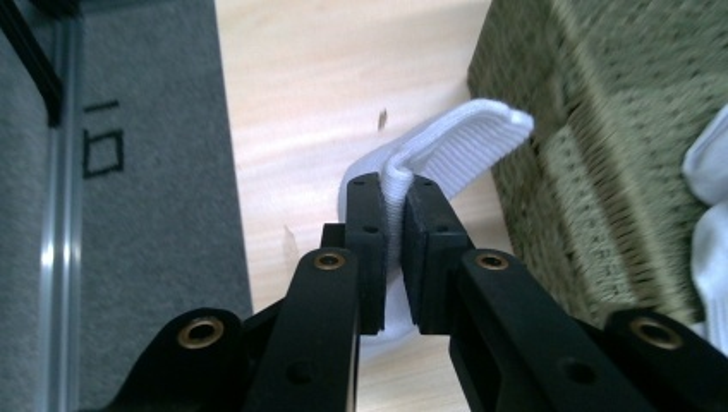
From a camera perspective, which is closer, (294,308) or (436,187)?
(294,308)

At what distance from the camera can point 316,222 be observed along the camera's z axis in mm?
256

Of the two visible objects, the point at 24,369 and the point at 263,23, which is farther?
the point at 24,369

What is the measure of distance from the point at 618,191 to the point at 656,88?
0.185m

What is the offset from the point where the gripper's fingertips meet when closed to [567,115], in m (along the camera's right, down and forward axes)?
(0.077, -0.041, 0.048)

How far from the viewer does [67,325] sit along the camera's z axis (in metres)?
0.866

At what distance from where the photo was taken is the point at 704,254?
21.5 centimetres

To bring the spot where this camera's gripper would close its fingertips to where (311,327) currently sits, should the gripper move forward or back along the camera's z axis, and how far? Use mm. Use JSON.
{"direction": "back", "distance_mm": 53}

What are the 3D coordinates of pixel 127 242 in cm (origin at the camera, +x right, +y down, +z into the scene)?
(-58.0, 9.0, 91.0)

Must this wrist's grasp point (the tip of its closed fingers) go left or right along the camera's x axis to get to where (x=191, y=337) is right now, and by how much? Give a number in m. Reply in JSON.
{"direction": "left", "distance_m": 0.038}

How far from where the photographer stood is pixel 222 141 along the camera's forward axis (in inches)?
37.87

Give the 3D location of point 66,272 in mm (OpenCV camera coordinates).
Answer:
(-723, 160, 897)

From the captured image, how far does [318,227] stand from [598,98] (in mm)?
175

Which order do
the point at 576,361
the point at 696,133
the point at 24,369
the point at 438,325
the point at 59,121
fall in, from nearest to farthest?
the point at 576,361, the point at 438,325, the point at 696,133, the point at 24,369, the point at 59,121

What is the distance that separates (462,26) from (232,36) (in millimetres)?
182

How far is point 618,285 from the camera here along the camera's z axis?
159 mm

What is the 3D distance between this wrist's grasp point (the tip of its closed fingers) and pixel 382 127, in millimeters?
170

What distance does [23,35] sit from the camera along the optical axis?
0.910 metres

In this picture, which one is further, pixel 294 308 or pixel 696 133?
pixel 696 133

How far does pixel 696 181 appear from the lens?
23.6 cm

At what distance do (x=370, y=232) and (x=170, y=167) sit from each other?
1.003 m

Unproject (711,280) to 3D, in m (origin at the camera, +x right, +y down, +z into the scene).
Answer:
(0.200, 0.043, 0.213)

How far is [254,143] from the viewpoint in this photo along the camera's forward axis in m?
0.273

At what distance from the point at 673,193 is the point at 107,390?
42.34 inches

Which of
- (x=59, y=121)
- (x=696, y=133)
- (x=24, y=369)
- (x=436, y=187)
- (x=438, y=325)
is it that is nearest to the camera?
(x=438, y=325)

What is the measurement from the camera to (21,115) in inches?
39.74

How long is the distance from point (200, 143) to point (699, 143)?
0.975 meters
